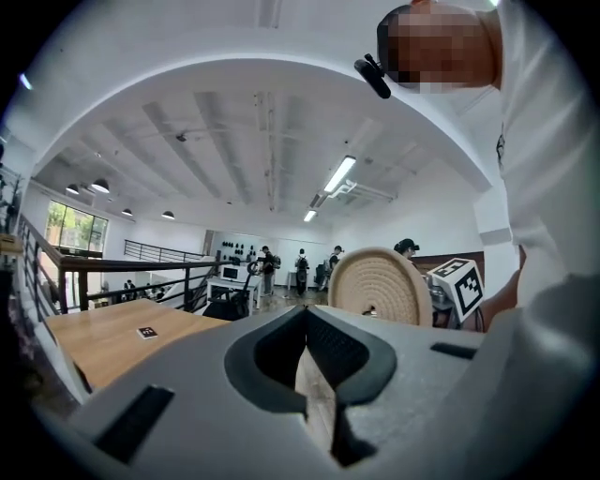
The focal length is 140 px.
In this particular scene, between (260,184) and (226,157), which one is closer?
(226,157)

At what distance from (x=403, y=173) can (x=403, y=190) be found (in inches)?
14.28

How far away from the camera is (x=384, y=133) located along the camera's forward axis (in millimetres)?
1768

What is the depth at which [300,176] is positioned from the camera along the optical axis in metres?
3.648

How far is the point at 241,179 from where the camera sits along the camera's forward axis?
4.245m

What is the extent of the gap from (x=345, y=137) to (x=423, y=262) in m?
2.666

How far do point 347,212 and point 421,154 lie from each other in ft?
10.819

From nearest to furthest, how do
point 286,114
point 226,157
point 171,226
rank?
point 286,114
point 226,157
point 171,226

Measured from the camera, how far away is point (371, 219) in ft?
12.149

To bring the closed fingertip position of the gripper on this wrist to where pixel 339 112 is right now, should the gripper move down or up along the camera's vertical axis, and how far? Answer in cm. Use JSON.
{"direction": "up", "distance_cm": 199.8}

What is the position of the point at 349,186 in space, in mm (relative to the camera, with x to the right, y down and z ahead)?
(930, -1033, 2686)

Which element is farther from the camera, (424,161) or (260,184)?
(260,184)

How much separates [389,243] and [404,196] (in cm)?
110.1

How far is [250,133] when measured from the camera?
242.9 centimetres

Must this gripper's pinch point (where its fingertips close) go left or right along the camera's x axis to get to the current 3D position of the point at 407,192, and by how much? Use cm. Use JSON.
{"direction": "right", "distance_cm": 216.1}

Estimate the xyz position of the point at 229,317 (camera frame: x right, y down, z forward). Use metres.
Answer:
(-0.883, 0.961, 1.451)

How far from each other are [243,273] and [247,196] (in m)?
4.117

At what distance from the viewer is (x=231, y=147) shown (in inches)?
111.54

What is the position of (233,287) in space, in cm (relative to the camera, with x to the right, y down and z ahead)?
(-106.9, 77.8, 199.8)

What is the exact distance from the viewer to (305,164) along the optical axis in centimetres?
314.0

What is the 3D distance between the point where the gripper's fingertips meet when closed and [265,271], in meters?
4.189

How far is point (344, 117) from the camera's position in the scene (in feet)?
5.938

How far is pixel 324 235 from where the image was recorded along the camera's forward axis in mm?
6258

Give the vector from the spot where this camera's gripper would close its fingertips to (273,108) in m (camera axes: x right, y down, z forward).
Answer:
(-0.473, -2.075, 1.624)

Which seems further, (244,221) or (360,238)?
(244,221)

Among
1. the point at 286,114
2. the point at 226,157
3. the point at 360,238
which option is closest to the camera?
the point at 286,114

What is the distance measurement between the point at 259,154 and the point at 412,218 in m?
3.675
